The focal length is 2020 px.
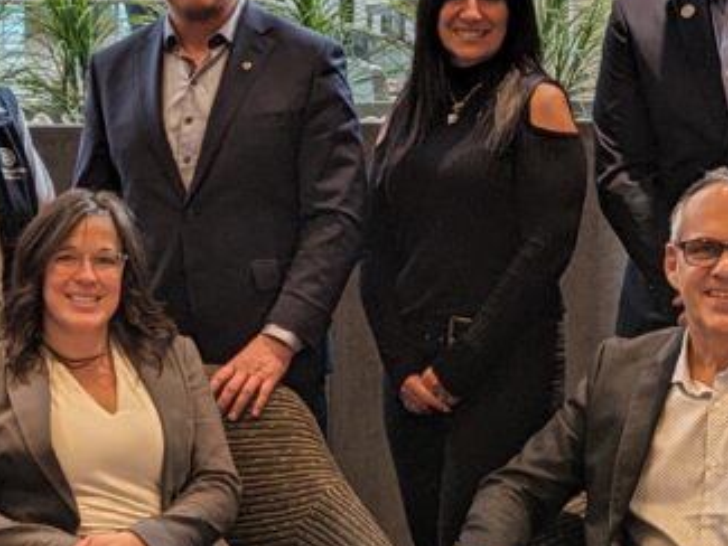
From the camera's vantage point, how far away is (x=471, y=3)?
337 cm

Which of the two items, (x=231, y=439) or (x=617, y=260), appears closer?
(x=231, y=439)

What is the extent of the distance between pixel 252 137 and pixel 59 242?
1.60ft

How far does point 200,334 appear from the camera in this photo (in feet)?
11.5

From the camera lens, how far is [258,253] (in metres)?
3.48

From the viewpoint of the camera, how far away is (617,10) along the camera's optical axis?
367cm

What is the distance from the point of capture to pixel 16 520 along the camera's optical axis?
309 centimetres

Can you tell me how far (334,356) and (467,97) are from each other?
1.48m

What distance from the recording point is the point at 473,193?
11.2 ft

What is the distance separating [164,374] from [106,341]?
0.11 m

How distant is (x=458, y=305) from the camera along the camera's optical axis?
3.44 meters

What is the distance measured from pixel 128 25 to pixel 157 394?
1993 millimetres

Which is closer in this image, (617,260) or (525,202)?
(525,202)

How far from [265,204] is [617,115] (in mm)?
649

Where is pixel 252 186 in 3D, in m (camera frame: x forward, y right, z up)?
(3.49, -0.19, 0.15)

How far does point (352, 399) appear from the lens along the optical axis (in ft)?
16.0

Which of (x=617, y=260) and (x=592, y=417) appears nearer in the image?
(x=592, y=417)

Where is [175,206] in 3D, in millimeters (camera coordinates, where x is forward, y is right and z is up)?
(3495, -326, 115)

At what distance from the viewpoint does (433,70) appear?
345 centimetres

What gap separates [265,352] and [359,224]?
29cm

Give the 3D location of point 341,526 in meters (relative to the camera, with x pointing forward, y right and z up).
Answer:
(3.21, -0.04, -0.40)
